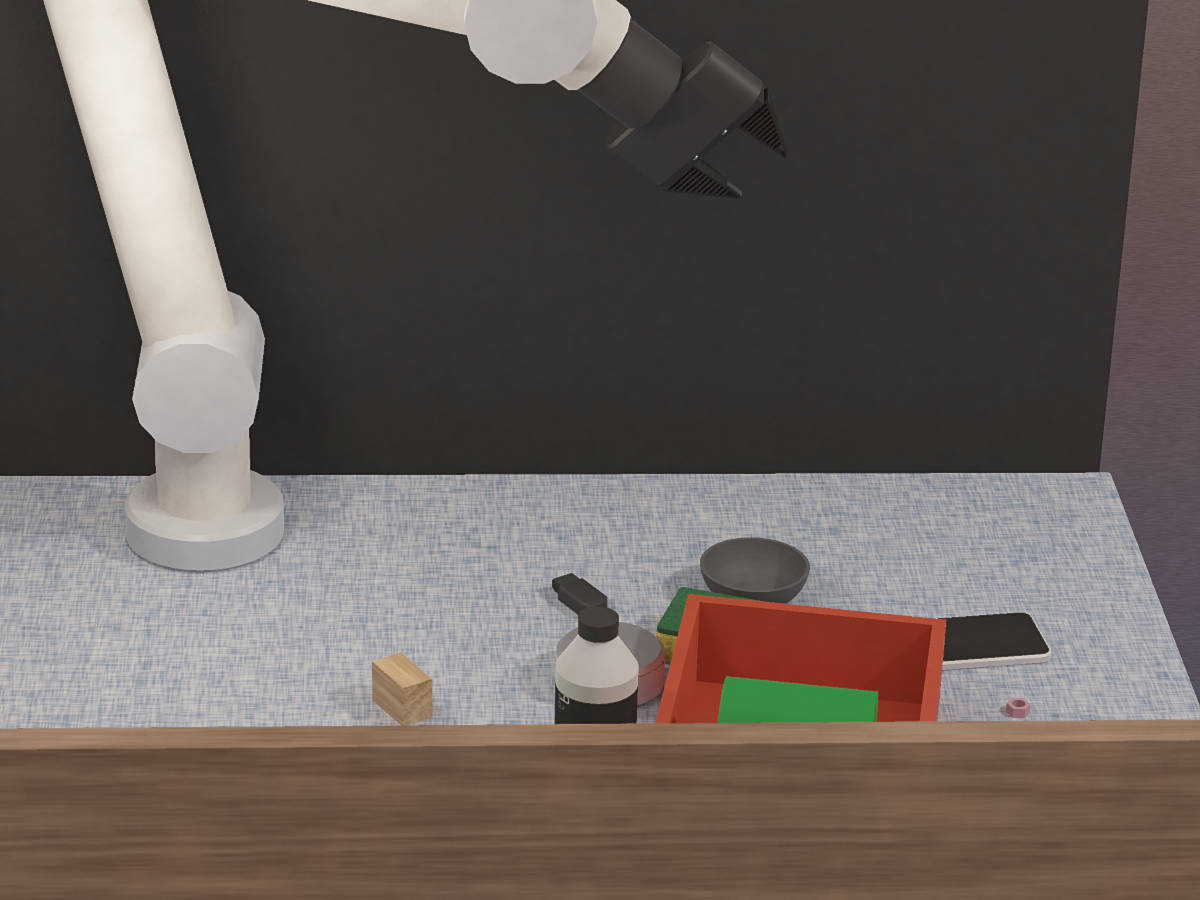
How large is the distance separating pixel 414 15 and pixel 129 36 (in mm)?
220

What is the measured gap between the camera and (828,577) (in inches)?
113.49

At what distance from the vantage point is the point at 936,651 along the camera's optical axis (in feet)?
8.653

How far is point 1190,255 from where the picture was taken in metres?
5.737

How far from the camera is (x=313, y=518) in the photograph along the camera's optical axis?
9.675ft

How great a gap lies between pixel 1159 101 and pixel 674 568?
11.953 ft

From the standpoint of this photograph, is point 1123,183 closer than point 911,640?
No

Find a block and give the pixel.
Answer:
[402,689]

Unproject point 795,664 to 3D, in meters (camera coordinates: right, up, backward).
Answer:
(0.152, -0.167, -2.707)

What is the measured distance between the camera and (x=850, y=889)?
184.3 centimetres

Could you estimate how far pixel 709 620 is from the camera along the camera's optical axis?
8.859 feet

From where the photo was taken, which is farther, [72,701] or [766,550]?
[766,550]

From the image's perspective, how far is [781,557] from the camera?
2865 millimetres

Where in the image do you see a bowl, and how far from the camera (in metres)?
(755, 569), 2.870 metres

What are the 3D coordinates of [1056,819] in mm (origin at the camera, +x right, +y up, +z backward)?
(240, -194, -1829)

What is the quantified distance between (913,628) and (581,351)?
52.4 centimetres

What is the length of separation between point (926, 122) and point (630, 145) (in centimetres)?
35.0

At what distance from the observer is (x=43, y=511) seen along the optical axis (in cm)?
294.8
